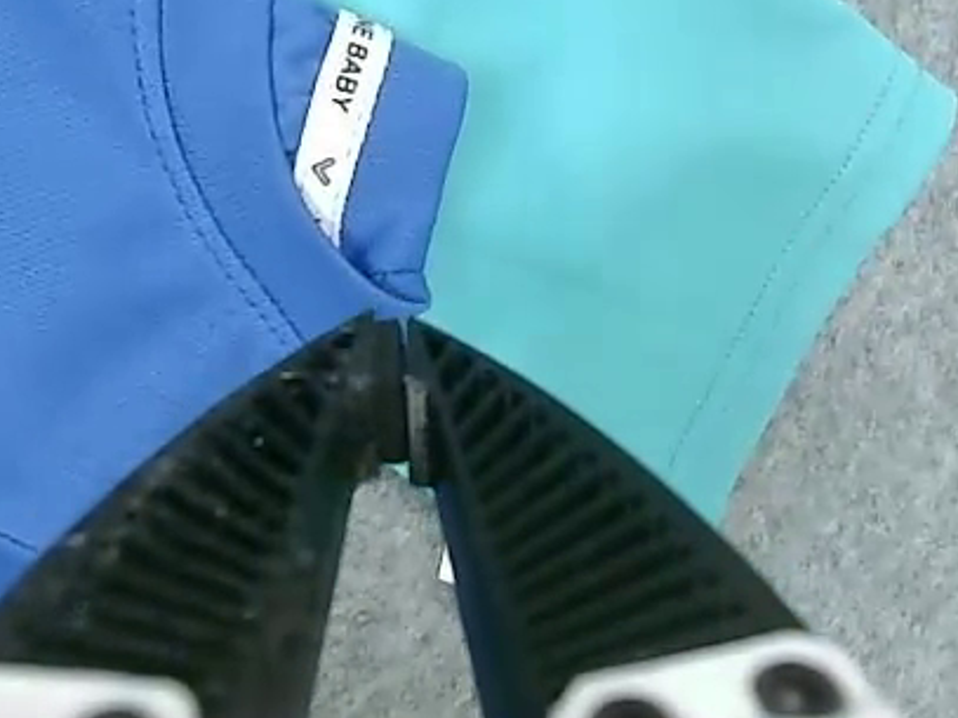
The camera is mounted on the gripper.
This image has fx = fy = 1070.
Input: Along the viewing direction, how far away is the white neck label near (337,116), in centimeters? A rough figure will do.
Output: 19
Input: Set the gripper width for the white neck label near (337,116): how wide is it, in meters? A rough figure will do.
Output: 0.01
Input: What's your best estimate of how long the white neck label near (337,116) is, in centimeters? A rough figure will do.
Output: 4
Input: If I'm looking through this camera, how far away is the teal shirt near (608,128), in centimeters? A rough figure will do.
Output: 24
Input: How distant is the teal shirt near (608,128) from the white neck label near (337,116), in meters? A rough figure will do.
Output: 0.07
